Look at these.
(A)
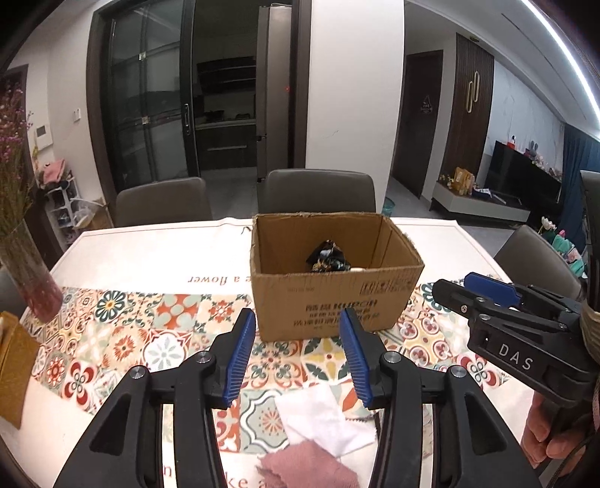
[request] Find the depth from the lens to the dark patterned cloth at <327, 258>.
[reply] approximately 360 millimeters
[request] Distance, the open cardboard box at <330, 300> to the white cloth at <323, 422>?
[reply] approximately 168 millimeters
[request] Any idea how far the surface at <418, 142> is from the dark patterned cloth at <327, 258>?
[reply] approximately 3138 millimeters
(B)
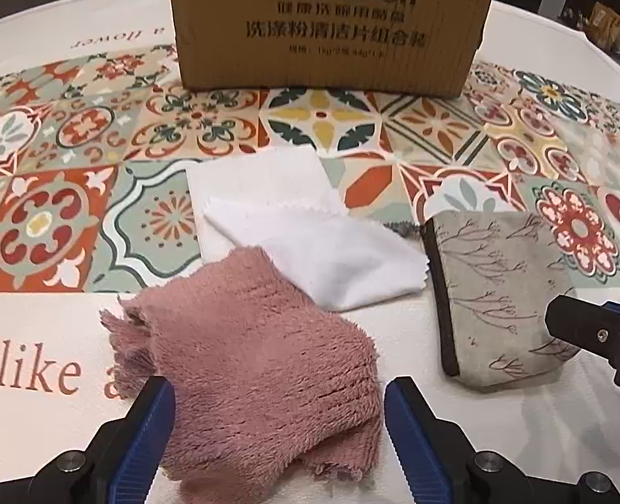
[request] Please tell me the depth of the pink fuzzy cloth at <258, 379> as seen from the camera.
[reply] approximately 137 millimeters
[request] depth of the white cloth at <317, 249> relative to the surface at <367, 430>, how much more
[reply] approximately 57 millimeters
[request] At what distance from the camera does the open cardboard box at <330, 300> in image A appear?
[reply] approximately 296 millimeters
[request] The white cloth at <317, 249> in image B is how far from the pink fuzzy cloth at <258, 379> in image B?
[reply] approximately 80 millimeters
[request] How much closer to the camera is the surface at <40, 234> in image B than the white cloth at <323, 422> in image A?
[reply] 41 millimeters
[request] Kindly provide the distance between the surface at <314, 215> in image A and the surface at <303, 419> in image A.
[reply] approximately 311 millimeters
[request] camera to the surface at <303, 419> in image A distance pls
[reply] approximately 248 millimeters
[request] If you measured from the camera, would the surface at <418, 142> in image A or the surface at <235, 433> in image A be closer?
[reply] the surface at <235, 433> in image A
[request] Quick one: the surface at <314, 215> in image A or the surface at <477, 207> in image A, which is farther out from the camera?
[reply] the surface at <477, 207> in image A
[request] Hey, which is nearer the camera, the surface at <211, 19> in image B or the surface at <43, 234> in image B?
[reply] the surface at <43, 234> in image B
